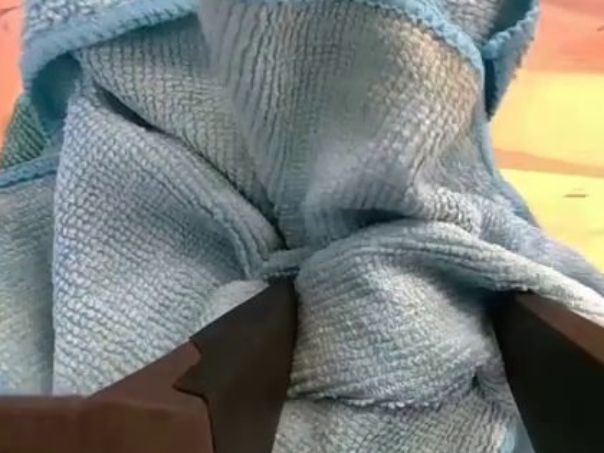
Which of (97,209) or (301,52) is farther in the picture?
(97,209)

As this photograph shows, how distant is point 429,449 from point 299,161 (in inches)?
2.81

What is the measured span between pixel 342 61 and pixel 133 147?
5.9cm

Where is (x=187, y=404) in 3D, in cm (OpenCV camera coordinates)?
(-1.4, 2.2, 5.8)

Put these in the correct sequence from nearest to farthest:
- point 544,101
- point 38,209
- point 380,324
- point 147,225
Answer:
point 380,324 < point 147,225 < point 38,209 < point 544,101

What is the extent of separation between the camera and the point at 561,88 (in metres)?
0.252

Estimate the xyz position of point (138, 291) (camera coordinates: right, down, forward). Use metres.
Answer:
(-0.041, 0.017, 0.125)

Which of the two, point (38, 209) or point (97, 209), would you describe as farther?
point (38, 209)

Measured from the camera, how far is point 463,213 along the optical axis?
9.8 cm

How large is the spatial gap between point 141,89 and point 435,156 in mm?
79

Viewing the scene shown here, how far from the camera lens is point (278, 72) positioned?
109 mm

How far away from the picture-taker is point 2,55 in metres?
0.208

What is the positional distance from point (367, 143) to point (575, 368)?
59 millimetres

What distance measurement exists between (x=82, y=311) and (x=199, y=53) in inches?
2.85

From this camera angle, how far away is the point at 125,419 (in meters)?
0.043

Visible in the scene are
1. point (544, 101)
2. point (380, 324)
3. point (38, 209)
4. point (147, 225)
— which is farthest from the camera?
point (544, 101)

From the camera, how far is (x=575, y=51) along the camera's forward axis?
0.250m

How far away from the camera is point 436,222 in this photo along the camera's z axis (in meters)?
0.097

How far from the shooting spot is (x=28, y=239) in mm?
150

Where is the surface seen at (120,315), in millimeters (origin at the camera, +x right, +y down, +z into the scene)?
(-45, 23, 124)

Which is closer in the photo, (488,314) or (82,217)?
(488,314)

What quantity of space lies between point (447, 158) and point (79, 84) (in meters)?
0.102

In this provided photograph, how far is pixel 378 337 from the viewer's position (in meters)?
0.095
